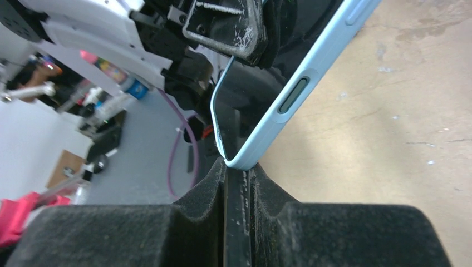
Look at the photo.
Q: Please report the distance between the fingertips and the light blue case near (x=353, y=13). Report lengths in m.
A: 0.098
